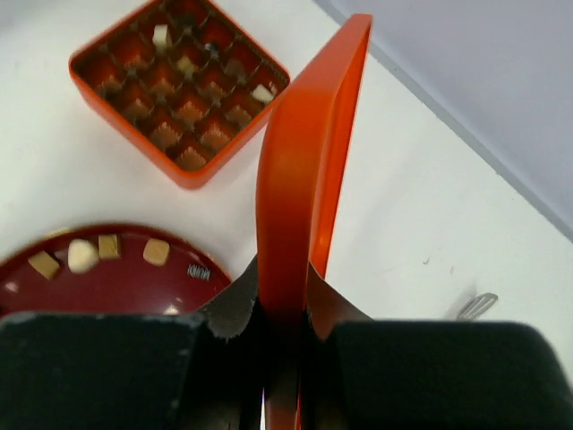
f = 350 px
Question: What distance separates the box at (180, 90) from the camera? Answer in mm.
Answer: 414 mm

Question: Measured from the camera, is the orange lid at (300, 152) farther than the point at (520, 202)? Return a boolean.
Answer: False

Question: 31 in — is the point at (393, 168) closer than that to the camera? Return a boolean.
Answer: True

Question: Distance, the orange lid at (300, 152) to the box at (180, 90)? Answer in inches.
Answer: 15.4 in

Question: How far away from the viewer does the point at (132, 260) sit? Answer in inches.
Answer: 15.1 in

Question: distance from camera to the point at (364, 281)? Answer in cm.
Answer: 45.5 cm

